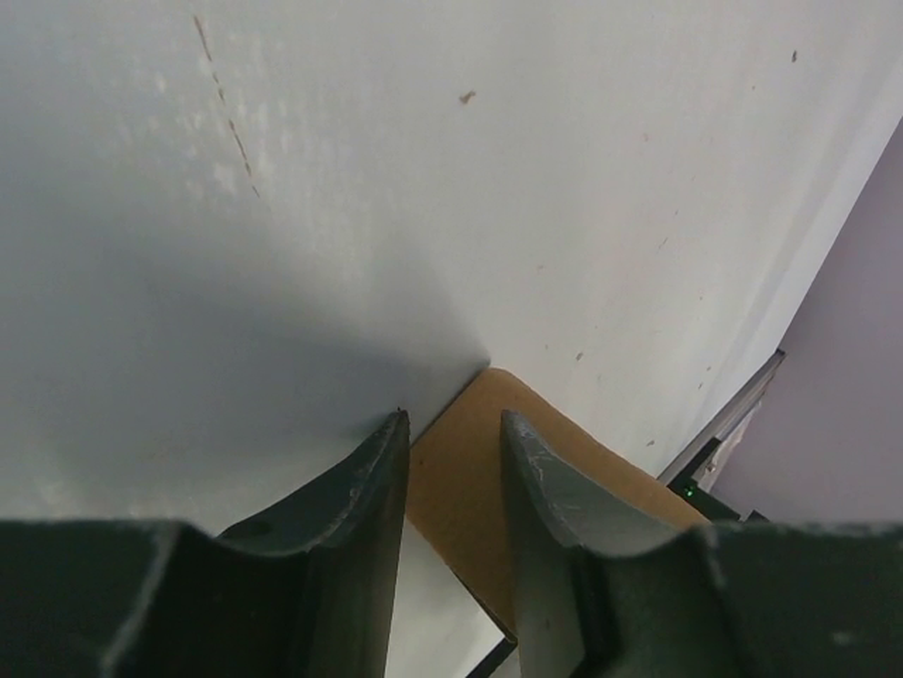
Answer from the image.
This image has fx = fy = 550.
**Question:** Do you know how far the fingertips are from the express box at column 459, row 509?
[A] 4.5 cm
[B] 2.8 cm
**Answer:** [B] 2.8 cm

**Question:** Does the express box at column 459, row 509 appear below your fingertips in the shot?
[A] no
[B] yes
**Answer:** [B] yes

